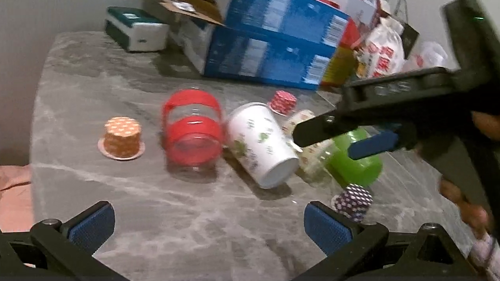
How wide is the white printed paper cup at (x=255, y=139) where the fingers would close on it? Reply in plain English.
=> 58 mm or so.
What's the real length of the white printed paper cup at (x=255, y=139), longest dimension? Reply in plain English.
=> About 98 mm, I think.
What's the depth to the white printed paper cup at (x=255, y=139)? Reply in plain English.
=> I'd say 313 mm.
